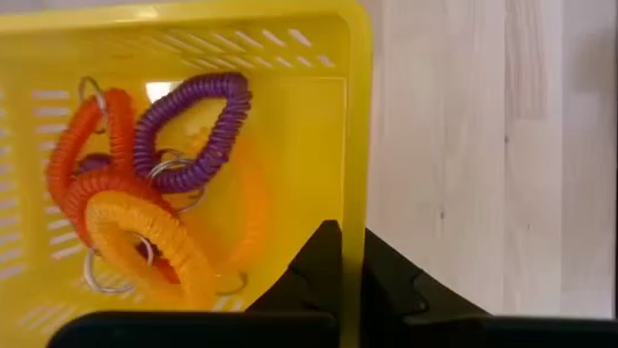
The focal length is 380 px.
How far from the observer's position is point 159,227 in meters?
0.147

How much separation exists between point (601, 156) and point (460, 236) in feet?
0.469

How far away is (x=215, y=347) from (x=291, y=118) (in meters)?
0.138

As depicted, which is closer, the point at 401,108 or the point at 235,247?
the point at 235,247

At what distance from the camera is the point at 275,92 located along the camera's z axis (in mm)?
166

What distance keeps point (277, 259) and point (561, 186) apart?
26.6cm

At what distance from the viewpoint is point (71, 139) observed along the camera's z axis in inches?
6.52

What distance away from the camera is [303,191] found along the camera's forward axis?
168 millimetres

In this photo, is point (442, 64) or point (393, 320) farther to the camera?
point (442, 64)

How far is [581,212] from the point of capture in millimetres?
314

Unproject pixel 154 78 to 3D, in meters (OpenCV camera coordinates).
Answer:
(-0.071, -0.044, 0.172)

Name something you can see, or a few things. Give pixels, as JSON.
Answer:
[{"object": "purple ring", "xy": [195, 128]}]

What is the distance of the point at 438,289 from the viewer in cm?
6.7

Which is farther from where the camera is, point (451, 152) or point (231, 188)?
point (451, 152)

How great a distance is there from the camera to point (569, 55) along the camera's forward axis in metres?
0.318

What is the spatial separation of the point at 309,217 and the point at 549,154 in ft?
0.819

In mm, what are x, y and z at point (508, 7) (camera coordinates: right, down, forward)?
(166, -139, 314)

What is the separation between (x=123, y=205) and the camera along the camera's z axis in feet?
0.484
